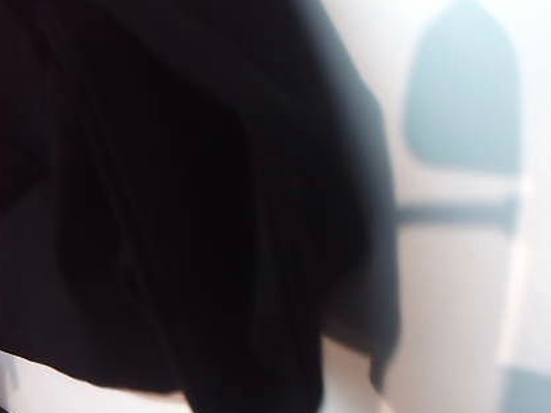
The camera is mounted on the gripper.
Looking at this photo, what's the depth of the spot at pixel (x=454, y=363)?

10.6 centimetres

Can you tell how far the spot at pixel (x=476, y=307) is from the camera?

10.0 centimetres

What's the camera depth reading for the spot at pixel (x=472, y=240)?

10.0 centimetres

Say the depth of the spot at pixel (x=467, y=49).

9.6 centimetres

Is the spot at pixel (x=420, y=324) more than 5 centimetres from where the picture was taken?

yes

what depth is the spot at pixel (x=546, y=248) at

8.8 centimetres

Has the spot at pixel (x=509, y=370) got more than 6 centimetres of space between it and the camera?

yes

